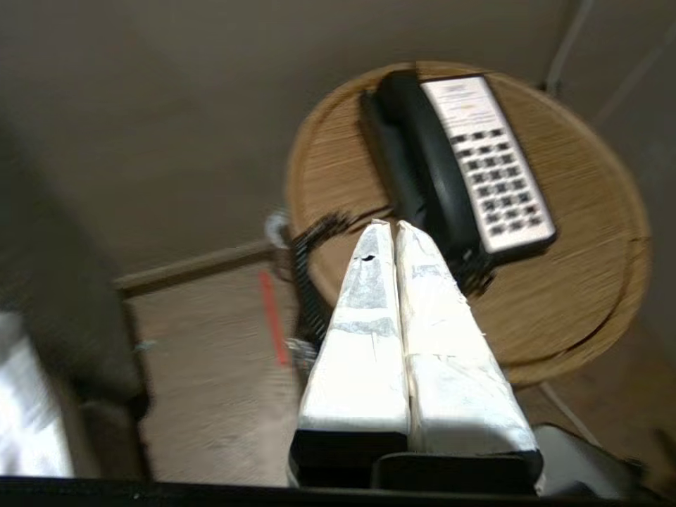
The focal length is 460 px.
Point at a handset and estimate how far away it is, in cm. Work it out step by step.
Pixel: (406, 106)
Endpoints: (395, 72), (463, 253)
Apparent span = sqrt((463 - 395)^2 + (253 - 72)^2) = 193 px
Real span: about 19.3 cm
Distance from the camera = focal length * real span / apparent span = 460 * 19.3 / 193 = 46.0 cm
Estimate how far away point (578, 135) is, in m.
0.556
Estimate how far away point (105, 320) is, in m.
0.683
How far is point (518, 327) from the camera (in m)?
0.424
